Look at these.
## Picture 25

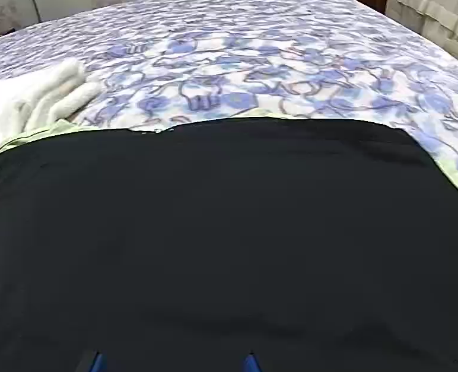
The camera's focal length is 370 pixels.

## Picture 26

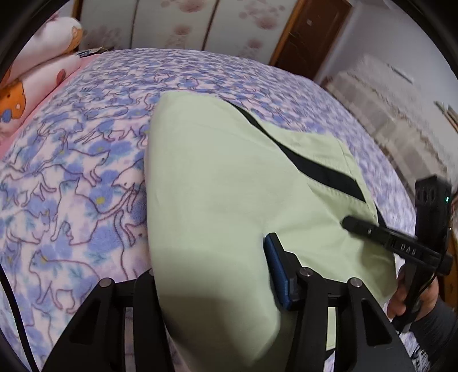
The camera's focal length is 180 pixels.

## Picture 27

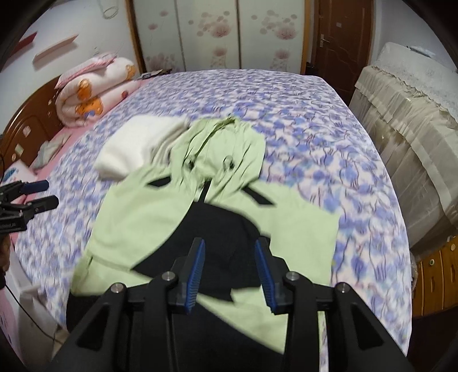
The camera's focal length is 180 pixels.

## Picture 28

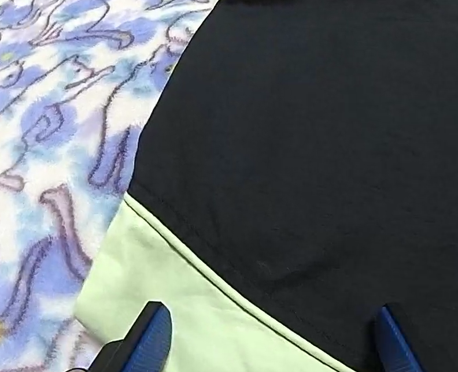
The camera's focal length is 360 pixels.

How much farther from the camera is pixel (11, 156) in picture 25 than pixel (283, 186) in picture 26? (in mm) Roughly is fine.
172 millimeters.

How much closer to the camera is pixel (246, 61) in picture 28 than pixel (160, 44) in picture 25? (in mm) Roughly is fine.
535 millimeters.

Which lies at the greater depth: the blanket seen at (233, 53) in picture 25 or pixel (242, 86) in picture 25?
The blanket seen at (233, 53) in picture 25.

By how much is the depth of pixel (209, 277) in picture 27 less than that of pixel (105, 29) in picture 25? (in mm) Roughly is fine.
702 millimeters.

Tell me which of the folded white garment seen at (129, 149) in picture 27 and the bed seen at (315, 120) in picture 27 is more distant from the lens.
The bed.

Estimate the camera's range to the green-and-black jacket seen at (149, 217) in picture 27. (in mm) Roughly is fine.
367 millimeters.

